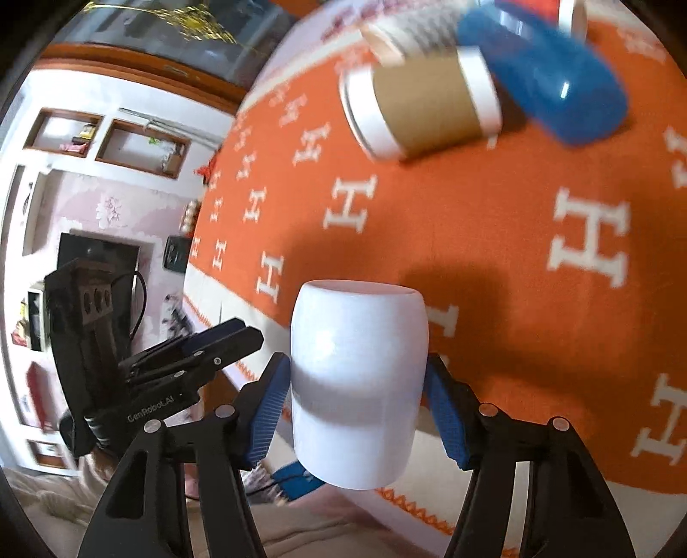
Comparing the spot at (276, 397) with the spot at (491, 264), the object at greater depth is the spot at (491, 264).
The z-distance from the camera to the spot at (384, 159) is 14.7 cm.
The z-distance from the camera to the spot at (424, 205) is 15.5 cm.
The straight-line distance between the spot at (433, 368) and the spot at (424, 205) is 10.2 cm.
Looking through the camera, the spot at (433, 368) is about 10.2 cm away.
